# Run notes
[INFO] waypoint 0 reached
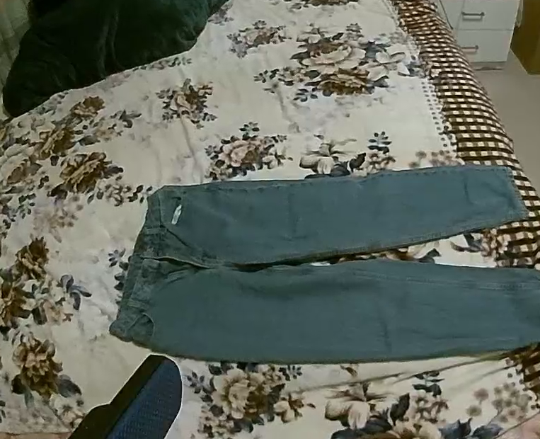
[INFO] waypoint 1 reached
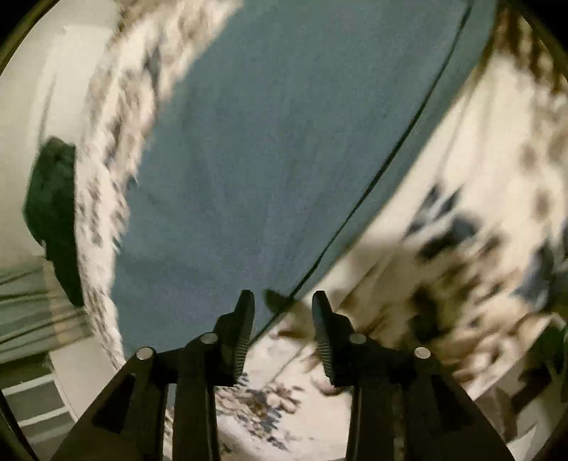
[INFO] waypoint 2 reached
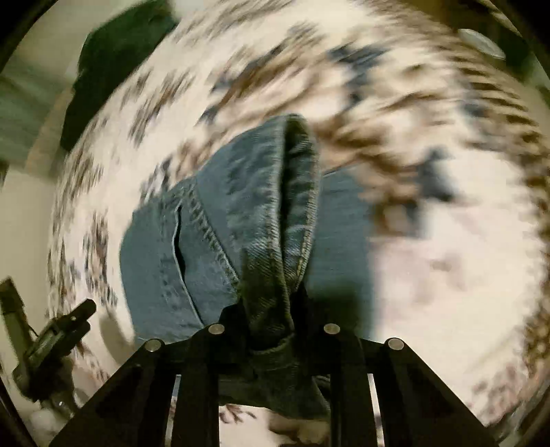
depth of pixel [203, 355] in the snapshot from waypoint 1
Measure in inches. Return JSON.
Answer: {"value_in": 2.6}
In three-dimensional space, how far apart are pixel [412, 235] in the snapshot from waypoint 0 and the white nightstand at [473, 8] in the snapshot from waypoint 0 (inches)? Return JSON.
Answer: {"value_in": 53.2}
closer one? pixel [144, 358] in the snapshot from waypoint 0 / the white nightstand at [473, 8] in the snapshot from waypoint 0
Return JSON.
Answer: {"value": "pixel [144, 358] in the snapshot from waypoint 0"}
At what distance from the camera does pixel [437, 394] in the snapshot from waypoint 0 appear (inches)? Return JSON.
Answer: {"value_in": 26.3}
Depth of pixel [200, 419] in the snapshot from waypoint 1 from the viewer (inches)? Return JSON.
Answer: {"value_in": 1.6}
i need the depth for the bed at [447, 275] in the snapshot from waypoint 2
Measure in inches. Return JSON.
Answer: {"value_in": 4.6}
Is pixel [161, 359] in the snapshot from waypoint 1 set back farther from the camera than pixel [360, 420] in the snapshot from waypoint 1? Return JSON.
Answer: {"value": true}
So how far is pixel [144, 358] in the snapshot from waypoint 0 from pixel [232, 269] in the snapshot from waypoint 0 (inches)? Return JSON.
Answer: {"value_in": 9.9}
